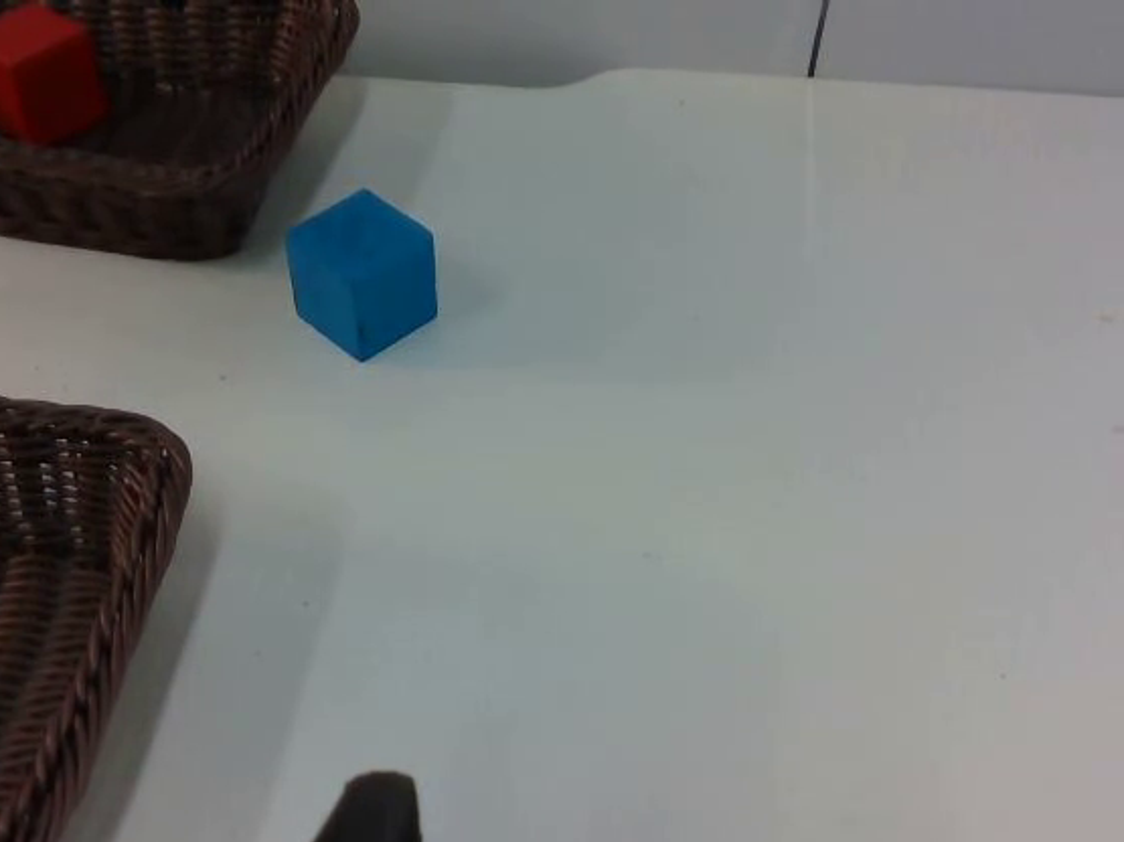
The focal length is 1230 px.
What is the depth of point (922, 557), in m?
0.492
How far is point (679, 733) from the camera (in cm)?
44.1
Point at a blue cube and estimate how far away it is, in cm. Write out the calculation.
Position in the image: (361, 262)
Opposite edges: (325, 210), (402, 334)
Size in the image = sqrt((402 - 325)^2 + (334 - 210)^2) = 146 px
Actual size ≈ 6.5 cm
Distance from the camera = focal length * actual size / size in the image = 1230 * 6.5 / 146 = 54.8 cm
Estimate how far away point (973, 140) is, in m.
0.683
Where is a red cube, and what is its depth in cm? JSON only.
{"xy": [27, 59], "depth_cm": 61.9}
